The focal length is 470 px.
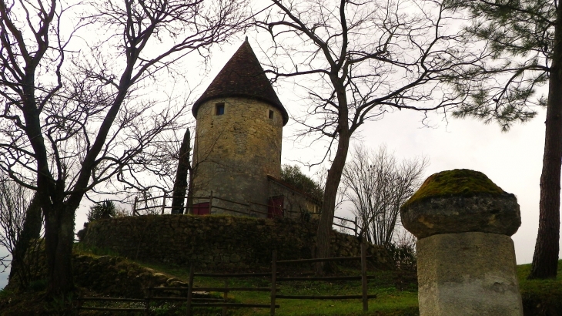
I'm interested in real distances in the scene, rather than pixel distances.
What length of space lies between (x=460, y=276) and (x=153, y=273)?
31.0 ft

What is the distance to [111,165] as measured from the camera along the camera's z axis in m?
11.1

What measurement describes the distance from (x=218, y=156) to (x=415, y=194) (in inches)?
658

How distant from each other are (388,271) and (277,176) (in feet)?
26.2

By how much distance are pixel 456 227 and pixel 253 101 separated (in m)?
17.9

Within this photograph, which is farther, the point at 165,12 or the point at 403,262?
the point at 403,262

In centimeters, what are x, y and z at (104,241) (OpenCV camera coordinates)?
(-637, 301, 1692)

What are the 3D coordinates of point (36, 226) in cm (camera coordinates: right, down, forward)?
(-930, 259, 1786)

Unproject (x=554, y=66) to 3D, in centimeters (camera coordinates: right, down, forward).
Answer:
(550, -183, 944)

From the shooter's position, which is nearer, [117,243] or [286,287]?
[286,287]

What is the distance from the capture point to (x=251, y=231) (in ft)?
53.5

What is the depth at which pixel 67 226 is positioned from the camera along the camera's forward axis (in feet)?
37.0

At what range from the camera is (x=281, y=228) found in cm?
1672

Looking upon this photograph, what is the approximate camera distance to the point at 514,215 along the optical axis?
380 centimetres

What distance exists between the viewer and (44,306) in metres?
10.9

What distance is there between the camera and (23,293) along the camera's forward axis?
12500 millimetres

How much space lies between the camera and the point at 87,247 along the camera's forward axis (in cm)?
1620

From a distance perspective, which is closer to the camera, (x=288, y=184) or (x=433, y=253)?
(x=433, y=253)

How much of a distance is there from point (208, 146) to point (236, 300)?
11813mm

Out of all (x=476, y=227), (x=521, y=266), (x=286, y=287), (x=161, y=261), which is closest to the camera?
(x=476, y=227)

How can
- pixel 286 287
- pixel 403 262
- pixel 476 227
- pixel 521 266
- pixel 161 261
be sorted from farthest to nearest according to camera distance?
1. pixel 403 262
2. pixel 161 261
3. pixel 286 287
4. pixel 521 266
5. pixel 476 227

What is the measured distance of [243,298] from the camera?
10.8 m

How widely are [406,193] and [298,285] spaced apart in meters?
12.9
